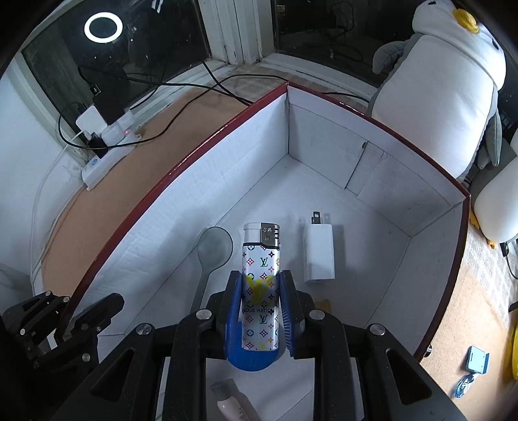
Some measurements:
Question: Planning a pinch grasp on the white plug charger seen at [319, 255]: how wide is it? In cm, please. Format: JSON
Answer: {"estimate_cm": 2.5}

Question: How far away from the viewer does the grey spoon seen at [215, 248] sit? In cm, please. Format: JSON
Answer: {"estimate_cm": 18.7}

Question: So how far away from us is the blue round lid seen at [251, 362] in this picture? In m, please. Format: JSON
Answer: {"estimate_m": 0.144}

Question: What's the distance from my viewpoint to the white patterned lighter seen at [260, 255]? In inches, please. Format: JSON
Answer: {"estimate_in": 4.7}

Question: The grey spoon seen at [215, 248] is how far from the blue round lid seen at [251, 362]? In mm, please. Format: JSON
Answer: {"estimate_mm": 112}

